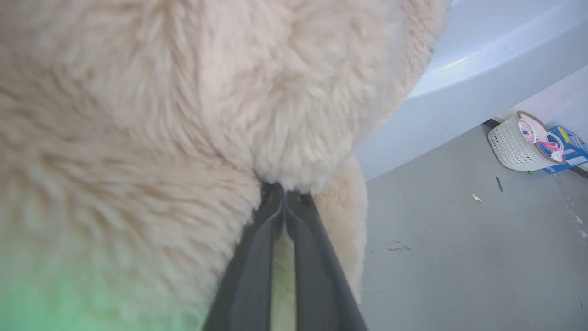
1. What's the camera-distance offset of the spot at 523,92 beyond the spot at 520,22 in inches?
Around 1.6 inches
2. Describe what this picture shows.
A close-up of fluffy, light beige plush material at the tips of a dark gripper, with a grey floor, a pale smooth surface and a white basket holding small colourful items in the background.
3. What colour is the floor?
The floor is grey.
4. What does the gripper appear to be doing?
It appears to be grasping or handling a fluffy plush object.
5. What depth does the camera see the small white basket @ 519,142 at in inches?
Around 34.6 inches
